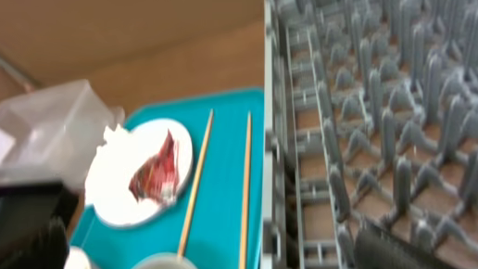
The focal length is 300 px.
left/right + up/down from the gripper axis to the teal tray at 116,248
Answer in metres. Move the gripper 0.134 m to the left and 0.263 m down.
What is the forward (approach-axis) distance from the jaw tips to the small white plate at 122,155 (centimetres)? I'd say 36.7 cm.
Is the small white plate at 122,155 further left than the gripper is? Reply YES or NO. YES
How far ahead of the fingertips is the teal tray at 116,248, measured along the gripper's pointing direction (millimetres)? 242 mm.
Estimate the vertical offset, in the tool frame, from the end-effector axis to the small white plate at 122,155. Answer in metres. Go 0.184 m down.
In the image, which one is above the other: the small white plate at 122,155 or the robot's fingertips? The small white plate at 122,155 appears above the robot's fingertips in the image.
